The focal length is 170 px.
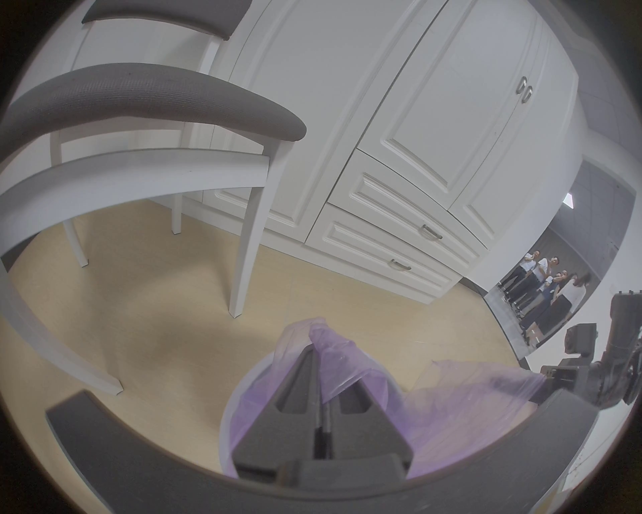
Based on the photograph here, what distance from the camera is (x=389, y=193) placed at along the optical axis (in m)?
0.502

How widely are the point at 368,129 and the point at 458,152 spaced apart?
306 millimetres

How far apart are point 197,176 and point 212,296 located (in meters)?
0.380

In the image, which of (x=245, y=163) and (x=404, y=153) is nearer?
(x=245, y=163)

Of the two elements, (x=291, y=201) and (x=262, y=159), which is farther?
(x=291, y=201)

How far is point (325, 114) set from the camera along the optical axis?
372 millimetres

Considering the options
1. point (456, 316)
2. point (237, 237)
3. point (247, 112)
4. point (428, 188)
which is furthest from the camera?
point (456, 316)

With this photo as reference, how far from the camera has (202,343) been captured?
31.9 centimetres

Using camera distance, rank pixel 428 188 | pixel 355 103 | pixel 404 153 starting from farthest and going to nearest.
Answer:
pixel 428 188 → pixel 404 153 → pixel 355 103

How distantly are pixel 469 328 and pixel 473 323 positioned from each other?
0.173 meters

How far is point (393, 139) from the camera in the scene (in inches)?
15.90

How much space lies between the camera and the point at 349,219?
569 millimetres

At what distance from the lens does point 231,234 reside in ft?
2.024

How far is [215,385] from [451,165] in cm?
86.1

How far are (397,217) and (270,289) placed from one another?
48.2 centimetres

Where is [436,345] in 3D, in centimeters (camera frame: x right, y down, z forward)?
(54.1, 40.7, 66.4)

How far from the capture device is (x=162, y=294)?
1.116 feet

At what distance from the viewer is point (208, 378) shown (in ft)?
0.902

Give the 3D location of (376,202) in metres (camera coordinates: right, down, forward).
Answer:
(0.176, -0.177, 0.526)

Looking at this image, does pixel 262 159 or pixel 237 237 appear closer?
pixel 262 159

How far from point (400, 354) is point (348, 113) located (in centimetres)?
77.6

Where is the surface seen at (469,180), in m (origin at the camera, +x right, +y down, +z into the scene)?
(0.512, -0.269, 0.451)

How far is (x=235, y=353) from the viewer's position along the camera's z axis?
1.124 ft
